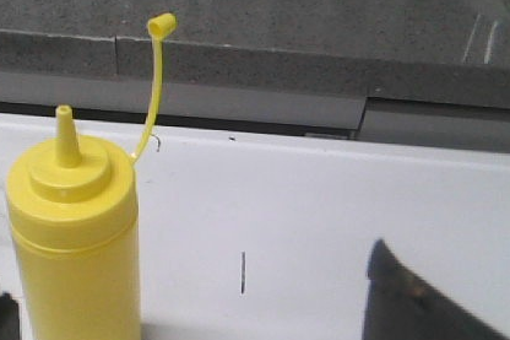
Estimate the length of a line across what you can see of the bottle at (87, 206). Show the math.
Real size: about 6.1 cm
Edges: (7, 198), (137, 212)
Apparent size = sqrt((137 - 7)^2 + (212 - 198)^2) = 131 px
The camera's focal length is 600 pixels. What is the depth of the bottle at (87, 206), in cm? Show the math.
Distance = focal length * real size / apparent size = 600 * 6.1 / 131 = 27.9 cm
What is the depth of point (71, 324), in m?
0.30
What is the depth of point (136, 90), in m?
0.55
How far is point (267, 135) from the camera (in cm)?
56.2
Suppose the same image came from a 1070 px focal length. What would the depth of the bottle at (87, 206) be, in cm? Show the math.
Distance = focal length * real size / apparent size = 1070 * 6.1 / 131 = 49.8 cm
